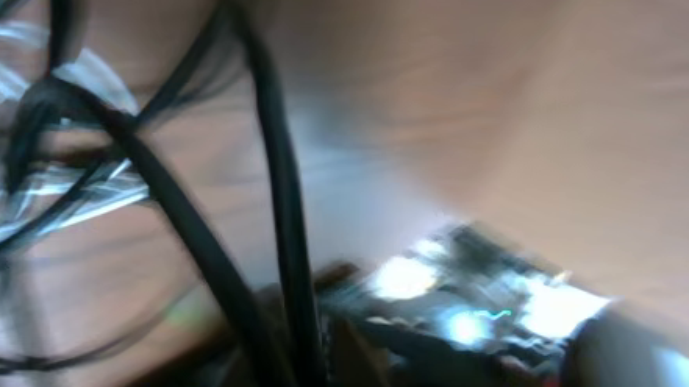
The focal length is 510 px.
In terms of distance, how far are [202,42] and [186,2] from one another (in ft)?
0.084

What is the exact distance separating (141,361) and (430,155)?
405 mm

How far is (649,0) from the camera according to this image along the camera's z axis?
2.084 feet

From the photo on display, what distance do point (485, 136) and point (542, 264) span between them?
0.741 ft

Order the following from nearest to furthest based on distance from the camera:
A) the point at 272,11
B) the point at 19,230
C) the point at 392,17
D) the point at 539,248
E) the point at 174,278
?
1. the point at 19,230
2. the point at 272,11
3. the point at 174,278
4. the point at 392,17
5. the point at 539,248

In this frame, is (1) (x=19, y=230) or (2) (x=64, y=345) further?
(2) (x=64, y=345)

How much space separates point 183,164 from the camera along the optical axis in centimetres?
29.9

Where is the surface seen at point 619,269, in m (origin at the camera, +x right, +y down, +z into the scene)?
(0.390, 0.107, 0.761)

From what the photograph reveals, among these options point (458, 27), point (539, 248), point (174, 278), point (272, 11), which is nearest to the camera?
point (272, 11)

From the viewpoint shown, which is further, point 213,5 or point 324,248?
point 324,248

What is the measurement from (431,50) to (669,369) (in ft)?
1.283

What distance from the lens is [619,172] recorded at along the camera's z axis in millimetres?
719

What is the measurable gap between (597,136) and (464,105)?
21.6cm

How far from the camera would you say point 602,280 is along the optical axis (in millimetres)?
779

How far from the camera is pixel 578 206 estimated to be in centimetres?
76.6

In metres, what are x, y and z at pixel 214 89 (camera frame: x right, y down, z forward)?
(-0.076, -0.060, 0.287)

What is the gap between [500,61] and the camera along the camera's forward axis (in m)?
0.659

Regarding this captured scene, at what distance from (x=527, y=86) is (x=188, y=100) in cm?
60.0

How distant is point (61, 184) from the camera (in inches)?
9.37

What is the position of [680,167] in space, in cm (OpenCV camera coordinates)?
(42.4, -3.4, 67.5)

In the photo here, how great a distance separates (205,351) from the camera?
0.420 meters

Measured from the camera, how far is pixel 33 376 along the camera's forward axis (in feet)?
0.955
